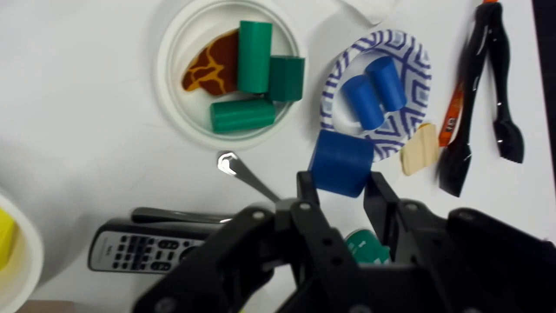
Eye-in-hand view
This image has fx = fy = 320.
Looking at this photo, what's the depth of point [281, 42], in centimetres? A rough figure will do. 31
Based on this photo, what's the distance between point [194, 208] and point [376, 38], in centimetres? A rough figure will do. 26
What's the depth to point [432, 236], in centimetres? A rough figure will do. 10
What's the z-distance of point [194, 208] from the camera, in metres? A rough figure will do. 0.36
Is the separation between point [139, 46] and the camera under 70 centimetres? Yes
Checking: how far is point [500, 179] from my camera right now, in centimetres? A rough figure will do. 57
